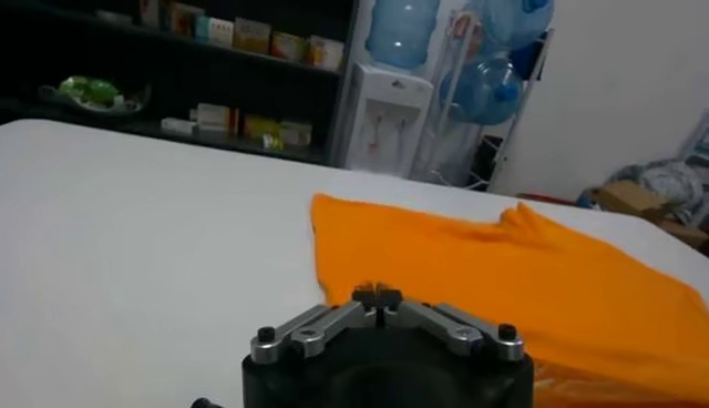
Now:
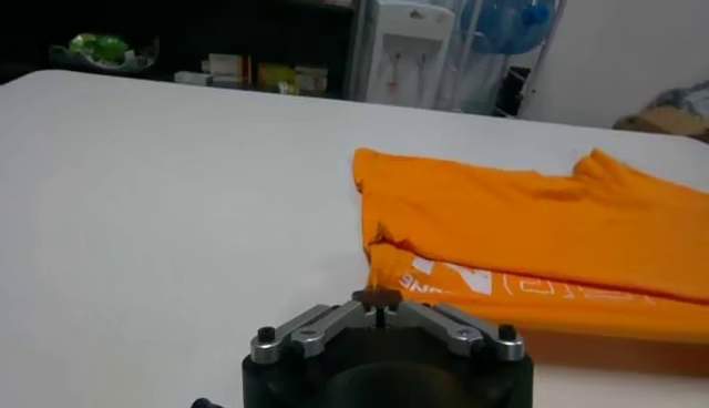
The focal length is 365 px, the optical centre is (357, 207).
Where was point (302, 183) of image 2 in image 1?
[270, 250]
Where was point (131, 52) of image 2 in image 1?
[120, 97]
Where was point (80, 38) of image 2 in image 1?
[71, 80]
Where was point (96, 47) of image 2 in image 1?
[86, 89]
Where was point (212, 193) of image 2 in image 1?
[178, 257]
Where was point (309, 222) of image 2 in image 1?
[272, 292]
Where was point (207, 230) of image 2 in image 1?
[169, 297]
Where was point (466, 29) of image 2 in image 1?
[444, 100]
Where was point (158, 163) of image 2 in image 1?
[129, 222]
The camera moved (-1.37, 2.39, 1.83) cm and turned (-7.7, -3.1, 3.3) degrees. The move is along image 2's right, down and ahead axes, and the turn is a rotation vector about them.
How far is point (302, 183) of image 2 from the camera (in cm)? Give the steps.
Same point in image 1: (270, 250)
Lens distortion: small
With the camera's turn undone = (270, 250) rotated by (7.7, 3.1, -3.3) degrees = (292, 205)
Disparity in y = 205 - 183 = 22 px
Pixels from centre = 205 - 207 = -2 px
Depth = (focal length · move down - pixels from centre · move ahead) / disparity = (365 · 2.39 - (-2) · 1.83) / 22 = (872.35 - (-3.66)) / 22 = 876.01 / 22 = 39.8 cm
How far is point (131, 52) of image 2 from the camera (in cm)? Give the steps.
Same point in image 1: (120, 97)
Lens distortion: small
With the camera's turn undone = (120, 97) rotated by (7.7, 3.1, -3.3) degrees = (129, 60)
Disparity in y = 60 - 52 = 8 px, too small to triangulate
Depth by eye ≈ 138.4 cm
